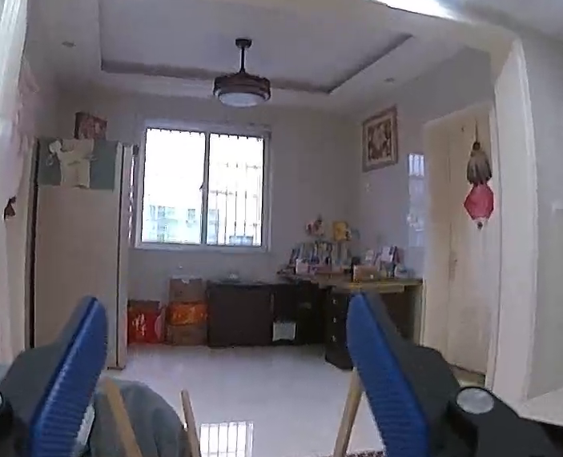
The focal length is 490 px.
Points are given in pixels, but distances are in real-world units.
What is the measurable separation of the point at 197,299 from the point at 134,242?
80.3 cm

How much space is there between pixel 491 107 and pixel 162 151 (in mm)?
3016

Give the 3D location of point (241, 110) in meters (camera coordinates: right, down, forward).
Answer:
(-0.395, -1.181, 4.843)

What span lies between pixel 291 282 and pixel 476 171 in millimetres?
2110

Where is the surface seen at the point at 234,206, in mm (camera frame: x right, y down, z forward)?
(-463, -219, 4822)

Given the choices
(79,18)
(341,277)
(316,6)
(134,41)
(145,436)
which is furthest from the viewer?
(341,277)

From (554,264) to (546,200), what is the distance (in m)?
0.40

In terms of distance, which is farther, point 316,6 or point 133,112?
point 133,112

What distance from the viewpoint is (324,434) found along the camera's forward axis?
247.5cm

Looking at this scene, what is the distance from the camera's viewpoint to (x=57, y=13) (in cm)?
289.4

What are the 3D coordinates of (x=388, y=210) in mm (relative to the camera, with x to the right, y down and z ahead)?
(964, -154, 4349)

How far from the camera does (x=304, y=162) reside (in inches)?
196.60

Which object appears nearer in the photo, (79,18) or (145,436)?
(145,436)

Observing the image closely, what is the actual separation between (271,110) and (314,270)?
5.445 feet

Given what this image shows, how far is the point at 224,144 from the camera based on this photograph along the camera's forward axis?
4815 millimetres

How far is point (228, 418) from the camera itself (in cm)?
268.8

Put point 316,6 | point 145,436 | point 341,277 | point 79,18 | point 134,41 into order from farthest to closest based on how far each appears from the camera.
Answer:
1. point 341,277
2. point 134,41
3. point 79,18
4. point 316,6
5. point 145,436

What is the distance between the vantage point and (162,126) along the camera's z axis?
461.0cm

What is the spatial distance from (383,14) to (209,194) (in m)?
2.64

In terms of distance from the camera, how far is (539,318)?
270.4 cm

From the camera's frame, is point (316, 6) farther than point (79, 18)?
No

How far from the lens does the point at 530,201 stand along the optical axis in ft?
8.96

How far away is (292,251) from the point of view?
4912 millimetres
